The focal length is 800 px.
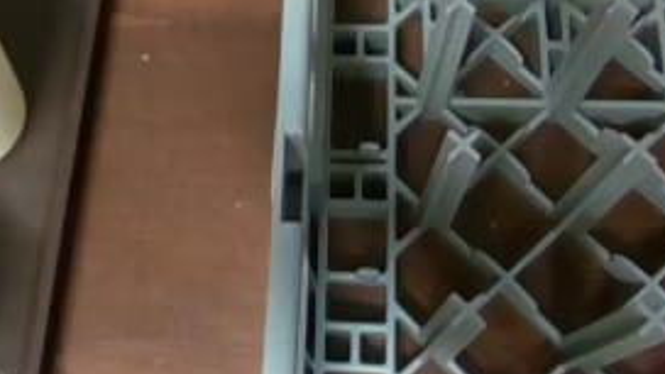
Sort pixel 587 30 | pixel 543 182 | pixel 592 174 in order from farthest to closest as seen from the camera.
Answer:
pixel 543 182, pixel 592 174, pixel 587 30

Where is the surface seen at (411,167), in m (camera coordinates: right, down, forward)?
(0.033, -0.008, 0.351)

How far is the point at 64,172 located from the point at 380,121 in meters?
0.142

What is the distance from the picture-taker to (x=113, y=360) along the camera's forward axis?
1.070ft

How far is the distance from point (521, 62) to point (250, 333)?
0.529 feet

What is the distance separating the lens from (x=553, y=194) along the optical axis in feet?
1.146

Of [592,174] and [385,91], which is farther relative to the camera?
[385,91]

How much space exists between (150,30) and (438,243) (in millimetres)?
169

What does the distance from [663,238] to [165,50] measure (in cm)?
23.2

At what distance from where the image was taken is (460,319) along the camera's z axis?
12.00 inches

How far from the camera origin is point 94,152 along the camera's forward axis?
0.356 m

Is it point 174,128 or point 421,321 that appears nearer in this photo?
point 421,321

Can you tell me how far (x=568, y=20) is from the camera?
1.181 ft

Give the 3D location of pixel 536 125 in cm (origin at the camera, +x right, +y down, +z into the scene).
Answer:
(8.3, -2.5, 34.5)

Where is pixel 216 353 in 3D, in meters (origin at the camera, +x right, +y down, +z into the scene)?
(-0.049, 0.070, 0.328)

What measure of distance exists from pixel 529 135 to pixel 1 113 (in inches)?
8.94

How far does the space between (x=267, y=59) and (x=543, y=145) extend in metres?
0.128

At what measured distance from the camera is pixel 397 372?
317mm

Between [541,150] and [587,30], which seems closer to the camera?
[587,30]

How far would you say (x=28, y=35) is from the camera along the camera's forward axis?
1.223 feet

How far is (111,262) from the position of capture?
340mm

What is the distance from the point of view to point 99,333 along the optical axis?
330mm

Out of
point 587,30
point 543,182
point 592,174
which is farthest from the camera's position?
point 543,182
